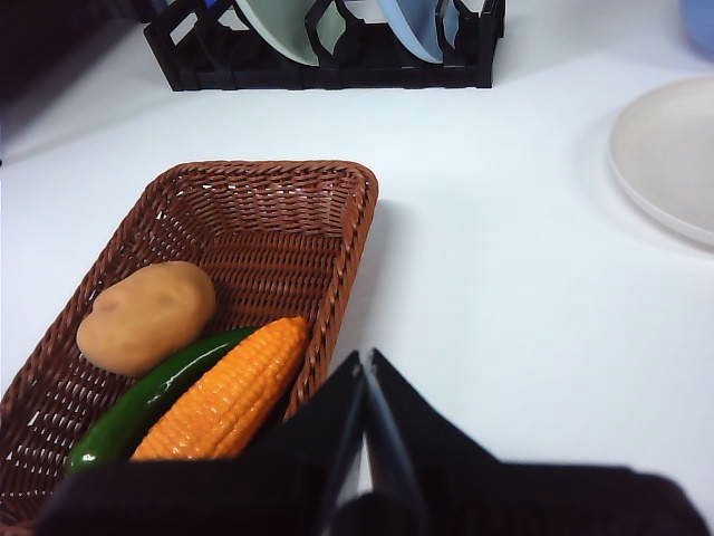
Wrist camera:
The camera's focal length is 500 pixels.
Let me check the distance from the spot at pixel (x=143, y=132) to the spot at pixel (x=220, y=118).
(1) 5 cm (2) 18 cm (3) 3 cm (4) 10 cm
4
Work out how far the spot at pixel (x=626, y=133) is from the camera's viewpoint.
(1) 42 cm (2) 29 cm
1
Please determine how far apart the spot at pixel (x=142, y=384) and the spot at pixel (x=626, y=133) are.
(1) 25 cm (2) 41 cm (3) 69 cm
2
I need to know which is nearer the camera, the spot at pixel (x=650, y=69) or the spot at pixel (x=209, y=438).
(1) the spot at pixel (x=650, y=69) (2) the spot at pixel (x=209, y=438)
2
Estimate the extra distance from the camera to the spot at pixel (x=220, y=118) compared with the spot at pixel (x=142, y=384).
(1) 29 cm (2) 64 cm
1
